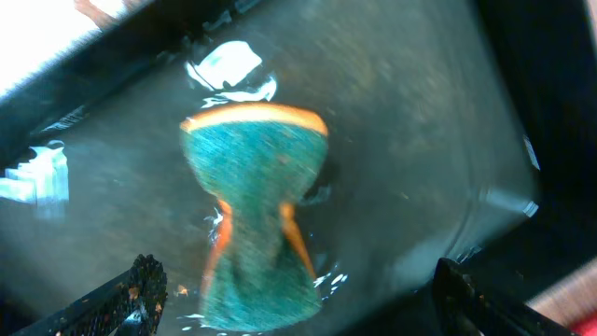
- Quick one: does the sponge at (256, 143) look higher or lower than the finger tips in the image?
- In the image, the sponge at (256, 143) appears higher than the finger tips.
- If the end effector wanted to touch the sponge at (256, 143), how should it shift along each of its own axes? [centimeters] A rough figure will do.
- Left by 1 centimetre; up by 3 centimetres; forward by 3 centimetres.
